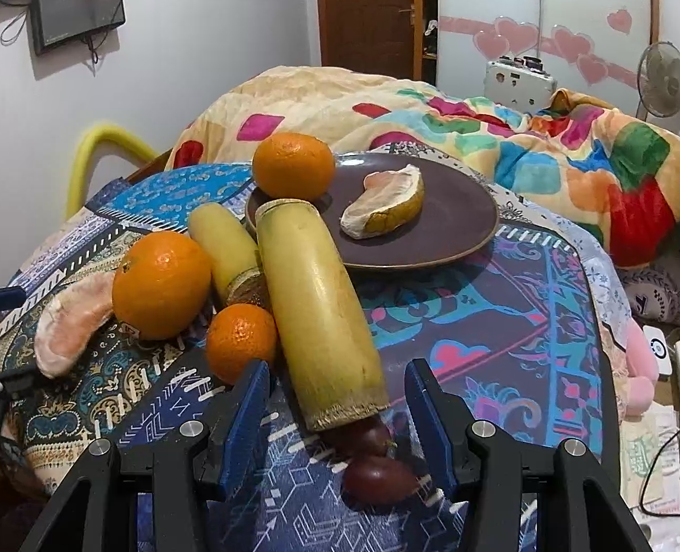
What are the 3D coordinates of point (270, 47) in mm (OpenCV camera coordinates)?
(-484, -1638, 1847)

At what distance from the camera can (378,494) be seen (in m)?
0.10

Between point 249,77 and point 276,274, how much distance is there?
215.3cm

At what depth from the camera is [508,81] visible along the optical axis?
1240 mm

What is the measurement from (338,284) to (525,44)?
2.09 metres

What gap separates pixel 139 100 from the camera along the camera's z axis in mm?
1092

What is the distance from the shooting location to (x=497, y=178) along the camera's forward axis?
454mm

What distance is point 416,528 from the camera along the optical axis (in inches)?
3.60

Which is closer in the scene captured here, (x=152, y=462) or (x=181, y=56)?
(x=152, y=462)

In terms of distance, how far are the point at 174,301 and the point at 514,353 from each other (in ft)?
0.58

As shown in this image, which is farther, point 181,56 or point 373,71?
point 373,71

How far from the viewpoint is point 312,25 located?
215.2 cm

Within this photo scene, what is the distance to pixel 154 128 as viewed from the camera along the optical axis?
1.24 meters

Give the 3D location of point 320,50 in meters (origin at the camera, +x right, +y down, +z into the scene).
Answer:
(-0.157, -1.956, 2.308)

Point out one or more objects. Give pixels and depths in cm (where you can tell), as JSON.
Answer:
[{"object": "pomelo wedge", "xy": [386, 204], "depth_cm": 21.8}, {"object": "brown plate", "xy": [459, 235], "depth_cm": 21.4}, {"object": "colourful blanket", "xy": [606, 167]}]

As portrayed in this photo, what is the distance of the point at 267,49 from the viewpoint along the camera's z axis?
183.3 cm

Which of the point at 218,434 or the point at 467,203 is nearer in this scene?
the point at 218,434

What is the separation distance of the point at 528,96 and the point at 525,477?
174.2 cm
